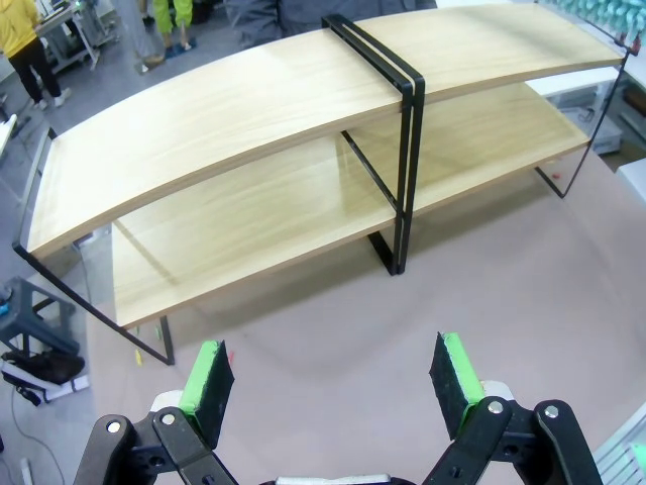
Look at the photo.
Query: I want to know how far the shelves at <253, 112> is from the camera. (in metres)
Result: 0.334 meters.
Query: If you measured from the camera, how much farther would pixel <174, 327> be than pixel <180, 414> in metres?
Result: 0.500 meters.
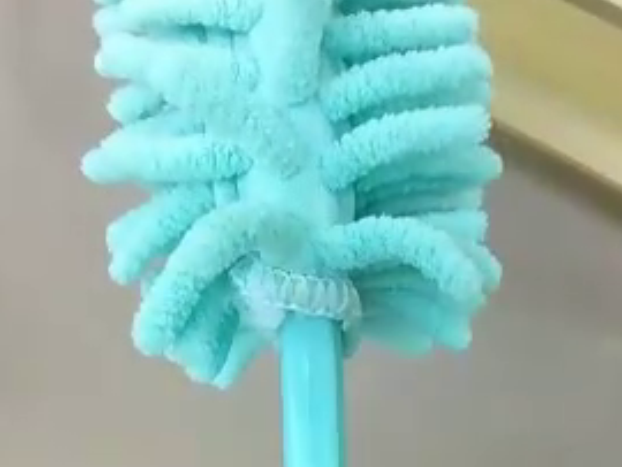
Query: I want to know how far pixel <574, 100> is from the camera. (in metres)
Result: 0.404 meters.
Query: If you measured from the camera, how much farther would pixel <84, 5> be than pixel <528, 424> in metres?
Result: 0.135 meters.
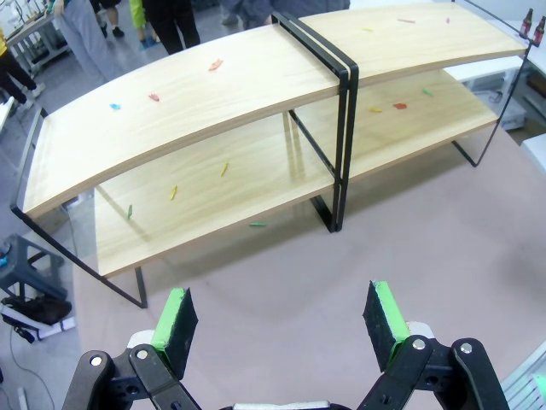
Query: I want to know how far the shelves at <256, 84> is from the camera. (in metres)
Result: 0.334 meters.
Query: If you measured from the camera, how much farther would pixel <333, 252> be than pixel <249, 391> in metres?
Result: 0.117 meters.
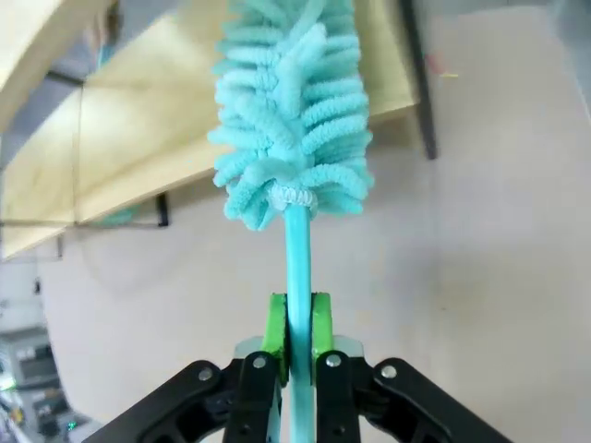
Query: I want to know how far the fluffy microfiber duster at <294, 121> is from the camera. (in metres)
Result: 0.136 meters.
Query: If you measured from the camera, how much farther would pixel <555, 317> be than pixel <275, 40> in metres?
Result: 0.145 meters.
